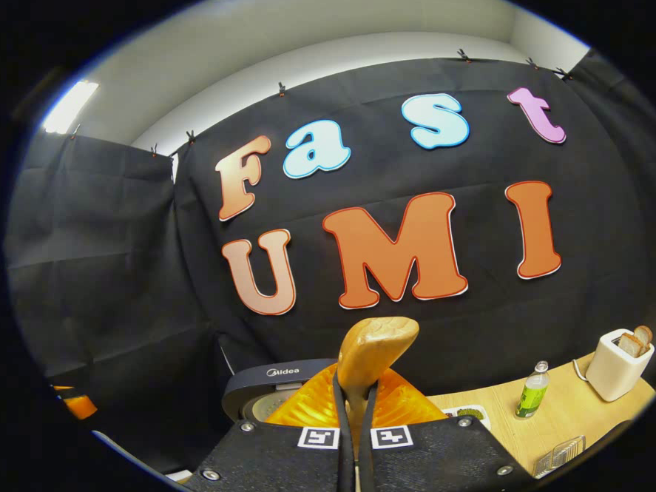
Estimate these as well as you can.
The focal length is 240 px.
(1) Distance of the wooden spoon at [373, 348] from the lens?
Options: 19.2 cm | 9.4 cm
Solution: 9.4 cm
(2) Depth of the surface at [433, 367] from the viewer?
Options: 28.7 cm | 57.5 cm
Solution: 57.5 cm
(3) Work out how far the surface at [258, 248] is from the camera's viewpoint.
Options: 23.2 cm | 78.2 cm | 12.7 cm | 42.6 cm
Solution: 78.2 cm
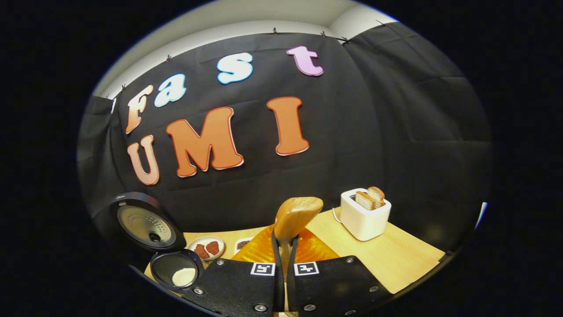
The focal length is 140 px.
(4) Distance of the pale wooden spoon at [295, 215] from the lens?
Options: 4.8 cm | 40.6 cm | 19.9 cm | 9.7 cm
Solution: 9.7 cm
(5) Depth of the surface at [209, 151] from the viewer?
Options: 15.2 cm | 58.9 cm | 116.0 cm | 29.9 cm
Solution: 58.9 cm
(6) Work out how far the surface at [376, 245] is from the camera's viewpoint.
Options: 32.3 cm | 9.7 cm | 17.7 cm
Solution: 32.3 cm
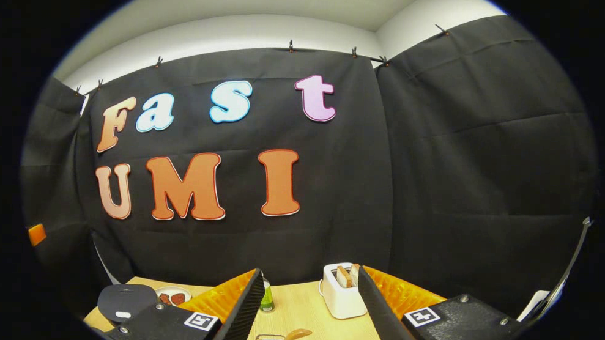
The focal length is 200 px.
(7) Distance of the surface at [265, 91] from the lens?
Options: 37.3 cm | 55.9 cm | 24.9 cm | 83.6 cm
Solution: 83.6 cm
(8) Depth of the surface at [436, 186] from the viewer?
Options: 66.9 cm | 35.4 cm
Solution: 66.9 cm
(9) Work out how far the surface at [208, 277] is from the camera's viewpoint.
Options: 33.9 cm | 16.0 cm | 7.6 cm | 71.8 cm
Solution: 71.8 cm
